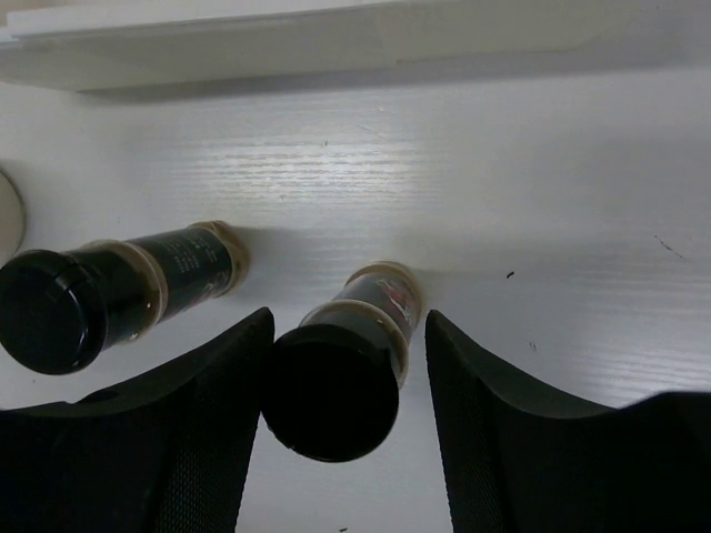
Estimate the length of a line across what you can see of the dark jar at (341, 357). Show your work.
Real size ≈ 3.9 cm
Endpoints: (275, 342), (406, 373)
Size in the image = √((406 − 275)² + (373 − 342)²) = 135 px
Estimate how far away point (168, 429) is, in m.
0.072
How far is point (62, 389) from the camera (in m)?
0.272
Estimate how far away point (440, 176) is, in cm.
20.2
